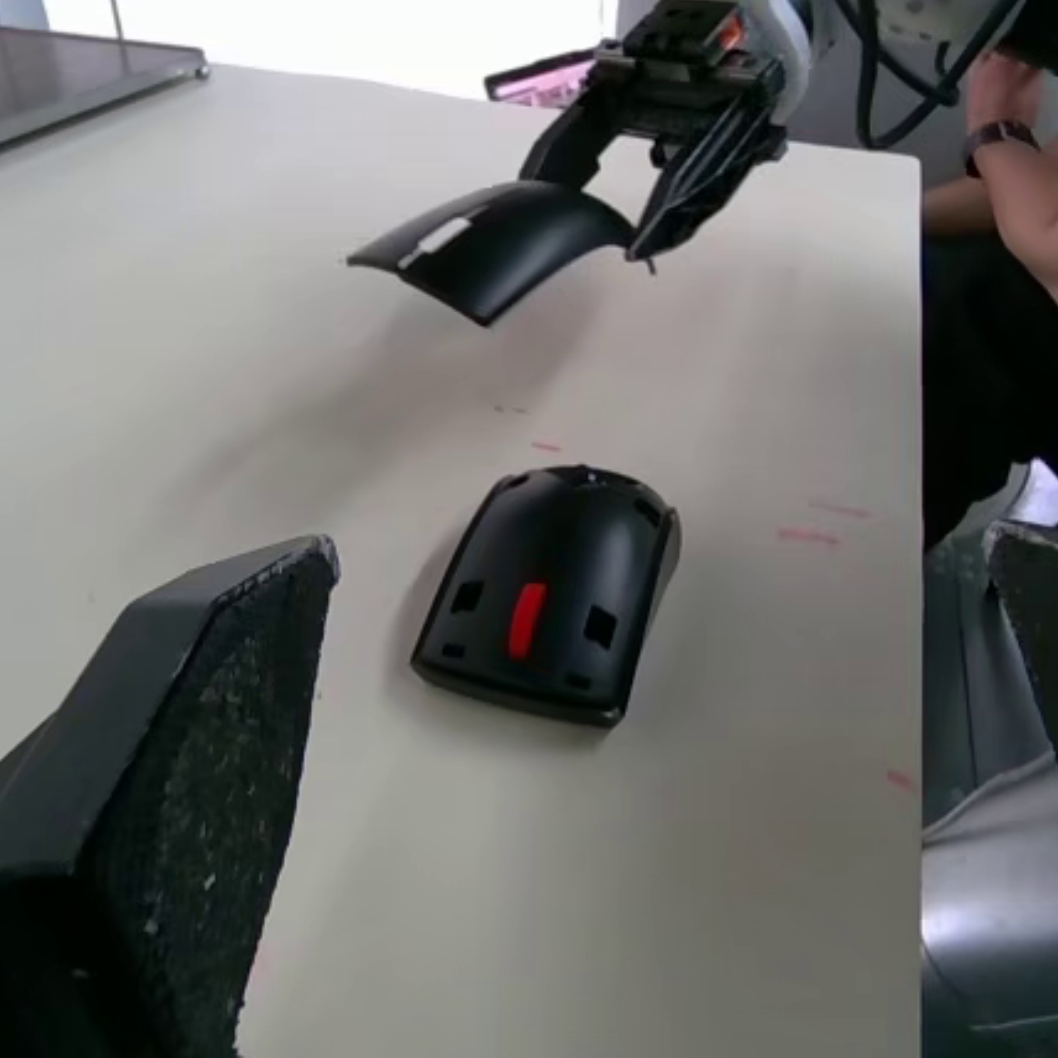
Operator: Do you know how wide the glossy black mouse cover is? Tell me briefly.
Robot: The physical width of the glossy black mouse cover comes out to 5.7 centimeters.
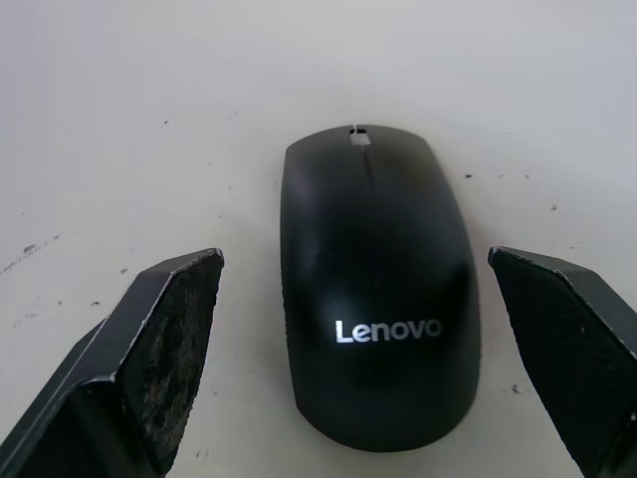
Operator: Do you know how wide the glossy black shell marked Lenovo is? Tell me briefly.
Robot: The physical width of the glossy black shell marked Lenovo comes out to 5.1 centimeters.
